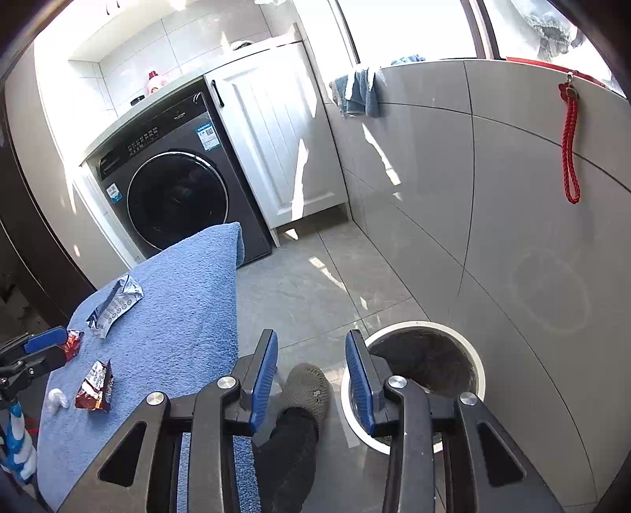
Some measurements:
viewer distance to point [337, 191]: 109 centimeters
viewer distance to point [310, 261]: 107 centimeters
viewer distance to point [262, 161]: 93 centimeters
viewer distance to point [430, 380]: 47 centimeters
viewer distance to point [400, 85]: 34 centimeters
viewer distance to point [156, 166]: 76 centimeters
